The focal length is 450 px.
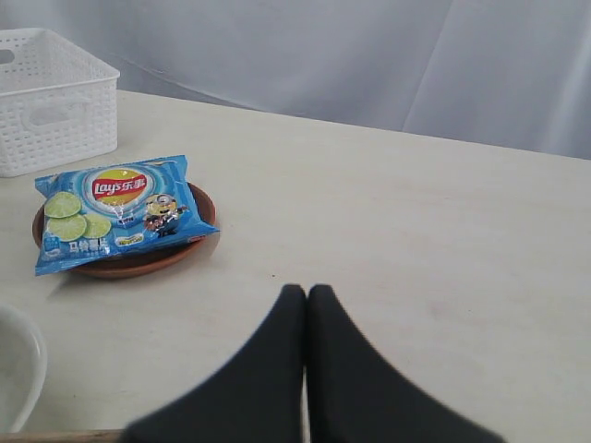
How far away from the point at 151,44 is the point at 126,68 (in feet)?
0.266

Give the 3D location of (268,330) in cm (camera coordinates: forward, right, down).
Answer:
(9.2, -0.5, 2.5)

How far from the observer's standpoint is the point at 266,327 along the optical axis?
0.308ft

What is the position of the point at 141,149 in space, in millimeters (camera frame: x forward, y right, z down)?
(555, -186, -68)

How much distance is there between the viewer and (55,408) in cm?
27.8

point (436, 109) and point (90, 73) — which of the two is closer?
point (90, 73)

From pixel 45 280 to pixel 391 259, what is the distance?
0.298 meters

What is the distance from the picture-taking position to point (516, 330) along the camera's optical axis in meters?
0.375

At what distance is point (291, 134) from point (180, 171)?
25.8 centimetres

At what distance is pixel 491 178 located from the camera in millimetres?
595

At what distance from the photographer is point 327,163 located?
0.579m

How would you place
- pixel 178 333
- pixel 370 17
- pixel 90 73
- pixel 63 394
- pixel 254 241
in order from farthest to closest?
pixel 370 17
pixel 90 73
pixel 254 241
pixel 178 333
pixel 63 394

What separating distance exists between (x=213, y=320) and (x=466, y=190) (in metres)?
0.363

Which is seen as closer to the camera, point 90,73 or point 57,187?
point 57,187

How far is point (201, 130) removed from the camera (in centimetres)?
61.9

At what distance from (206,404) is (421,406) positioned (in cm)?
3.1

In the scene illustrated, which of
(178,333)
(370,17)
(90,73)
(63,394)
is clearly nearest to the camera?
(63,394)

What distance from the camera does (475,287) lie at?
0.414 metres

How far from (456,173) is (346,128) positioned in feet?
0.568

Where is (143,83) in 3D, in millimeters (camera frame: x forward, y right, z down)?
(978, -324, -261)

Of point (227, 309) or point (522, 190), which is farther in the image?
point (522, 190)

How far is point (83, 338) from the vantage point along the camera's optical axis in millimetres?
323

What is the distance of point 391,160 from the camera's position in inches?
23.99
